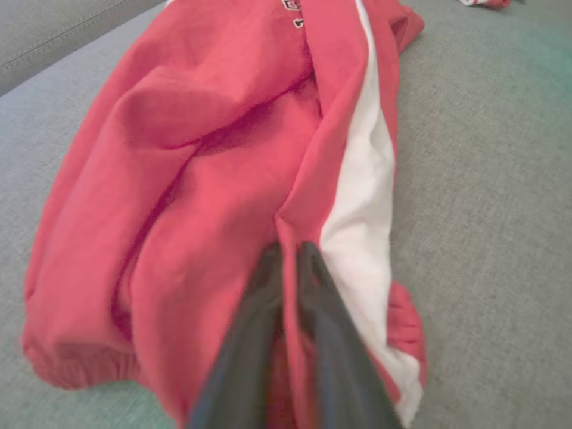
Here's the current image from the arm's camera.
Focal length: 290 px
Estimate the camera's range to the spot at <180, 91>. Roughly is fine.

Around 11 cm.

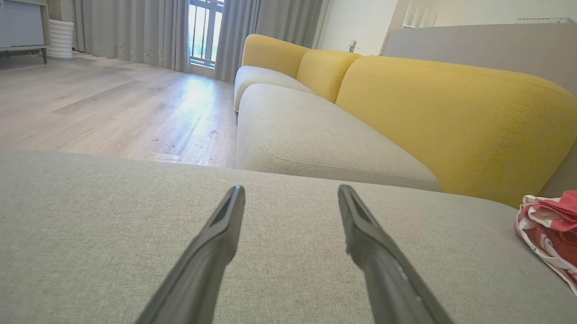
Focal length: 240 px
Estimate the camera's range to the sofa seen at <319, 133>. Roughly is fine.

Around 69 cm.

